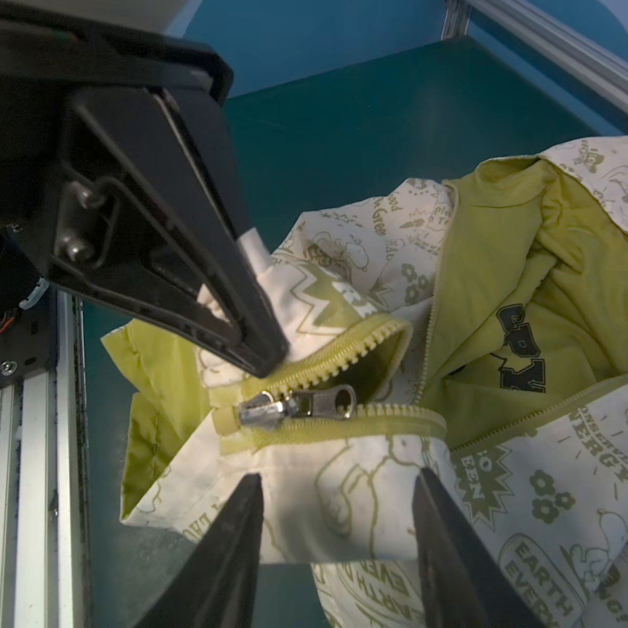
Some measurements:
Operator: Distance the end effector must still advance to draw level with the slider (centimetres)? A rough figure will do.
Robot: Along where the gripper points, the separation between its tips and the slider is 2 cm.
Operator: Are the gripper fingertips closer than 40 cm to the jacket? Reply YES or NO.
Robot: YES
Operator: Can you confirm the jaws are lined up with the zipper to within 1 cm? Reply YES or NO.
Robot: NO
Operator: What move in the plane perpendicular to the gripper's axis makes the tool tip face the slider head-on (centimetres)? A rough figure will do.
Robot: To line the gripper up with the slider, it should move 1 cm left and 1 cm up.
Operator: How far does the arm still need to advance before the fingertips are even with the zipper (centimetres)? A rough figure will do.
Robot: For the fingertips to be even with the zipper, the arm must advance 3 cm.
